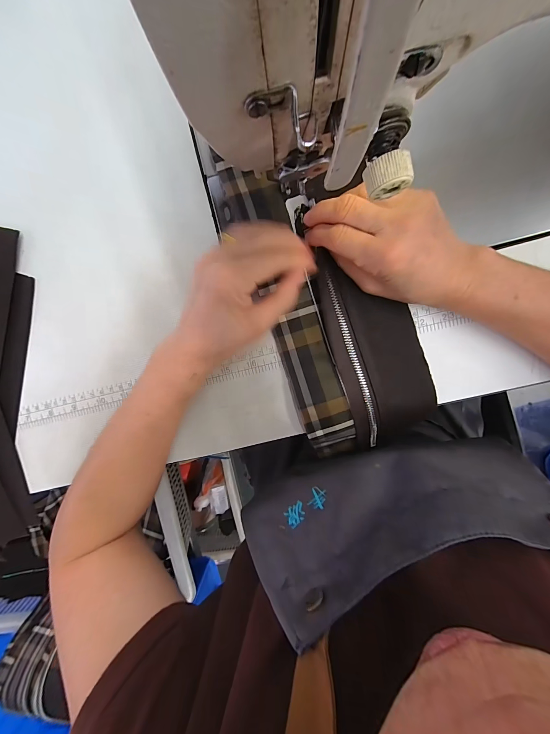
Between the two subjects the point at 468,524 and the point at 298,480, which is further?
the point at 298,480

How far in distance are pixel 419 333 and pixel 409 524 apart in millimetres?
152

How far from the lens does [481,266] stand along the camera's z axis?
8.28 inches

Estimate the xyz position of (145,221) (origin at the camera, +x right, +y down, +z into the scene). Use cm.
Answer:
(-11.7, -13.2, 26.1)

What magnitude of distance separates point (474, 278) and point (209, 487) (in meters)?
0.88

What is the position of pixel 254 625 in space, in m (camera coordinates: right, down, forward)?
(-0.013, 0.164, 0.183)

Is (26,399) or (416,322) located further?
(26,399)

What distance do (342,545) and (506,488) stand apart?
0.390 feet

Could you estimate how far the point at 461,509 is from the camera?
17.1 centimetres

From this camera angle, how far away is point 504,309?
210mm

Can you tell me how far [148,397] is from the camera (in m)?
0.23

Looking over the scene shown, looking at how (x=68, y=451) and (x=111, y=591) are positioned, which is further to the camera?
(x=68, y=451)

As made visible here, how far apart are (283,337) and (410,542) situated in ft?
0.57

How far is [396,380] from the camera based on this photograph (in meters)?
0.25

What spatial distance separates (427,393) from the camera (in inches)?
9.94

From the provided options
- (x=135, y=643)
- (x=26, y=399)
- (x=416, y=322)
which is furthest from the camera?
(x=26, y=399)

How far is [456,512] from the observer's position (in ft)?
0.55

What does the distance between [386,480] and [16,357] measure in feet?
1.15

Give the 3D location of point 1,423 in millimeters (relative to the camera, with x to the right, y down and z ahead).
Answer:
(-265, 54, 279)

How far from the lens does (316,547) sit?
0.657 ft

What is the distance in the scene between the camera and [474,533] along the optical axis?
0.15 m

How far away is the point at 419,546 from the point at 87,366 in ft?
0.98

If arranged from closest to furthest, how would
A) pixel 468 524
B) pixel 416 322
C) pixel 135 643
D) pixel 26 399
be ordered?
pixel 468 524
pixel 135 643
pixel 416 322
pixel 26 399
